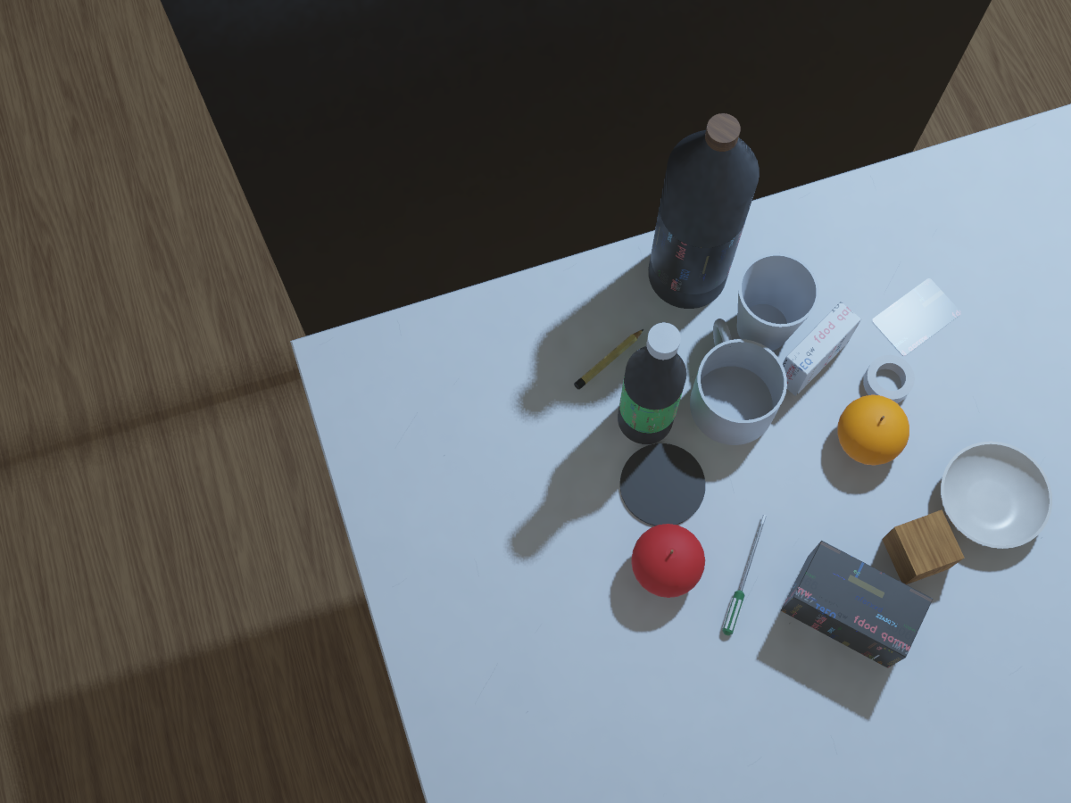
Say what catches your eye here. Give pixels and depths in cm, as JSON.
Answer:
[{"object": "screwdriver", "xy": [739, 593], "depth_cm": 138.1}, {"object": "cup", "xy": [775, 299], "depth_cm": 148.0}]

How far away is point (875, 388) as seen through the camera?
144.6cm

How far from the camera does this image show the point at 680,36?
1660mm

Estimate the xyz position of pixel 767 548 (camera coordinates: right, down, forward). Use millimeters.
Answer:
(242, 153, 1408)

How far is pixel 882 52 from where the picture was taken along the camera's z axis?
6.124 feet

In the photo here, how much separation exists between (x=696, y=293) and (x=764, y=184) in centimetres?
74.8

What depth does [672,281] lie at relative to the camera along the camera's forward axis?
1.444 meters

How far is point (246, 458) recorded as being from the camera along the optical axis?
7.279 ft

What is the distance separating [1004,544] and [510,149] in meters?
0.804

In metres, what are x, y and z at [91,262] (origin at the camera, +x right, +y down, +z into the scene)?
(-0.765, -0.239, 2.334)

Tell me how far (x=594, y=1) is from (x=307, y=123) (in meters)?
0.358

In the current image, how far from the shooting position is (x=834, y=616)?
131.1cm

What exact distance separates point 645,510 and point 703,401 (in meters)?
0.131

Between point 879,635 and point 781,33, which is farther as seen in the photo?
point 781,33

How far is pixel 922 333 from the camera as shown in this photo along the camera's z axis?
1.486 meters

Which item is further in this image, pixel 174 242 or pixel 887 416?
pixel 174 242

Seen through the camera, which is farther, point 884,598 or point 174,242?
point 174,242

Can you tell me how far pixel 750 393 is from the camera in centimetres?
146.0
